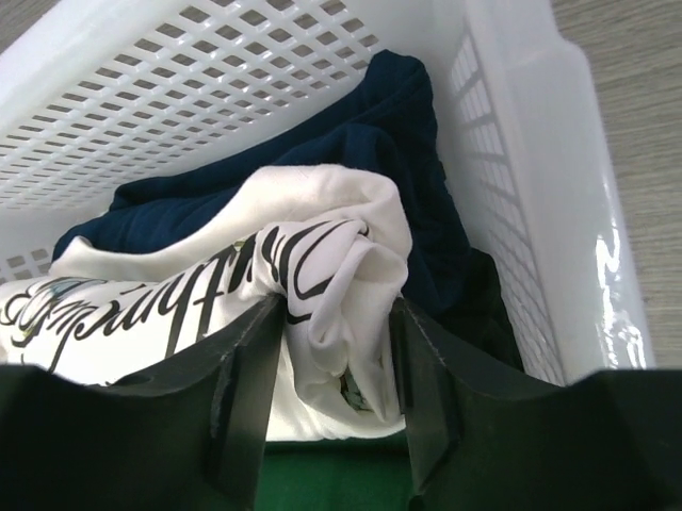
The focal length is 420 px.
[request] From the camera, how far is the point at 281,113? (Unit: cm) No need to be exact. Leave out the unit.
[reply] 20
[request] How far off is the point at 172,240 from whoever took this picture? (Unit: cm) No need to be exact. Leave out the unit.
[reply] 20
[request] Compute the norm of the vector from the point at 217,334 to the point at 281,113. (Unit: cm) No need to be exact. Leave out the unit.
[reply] 13
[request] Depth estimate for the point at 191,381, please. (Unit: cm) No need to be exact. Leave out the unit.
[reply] 7
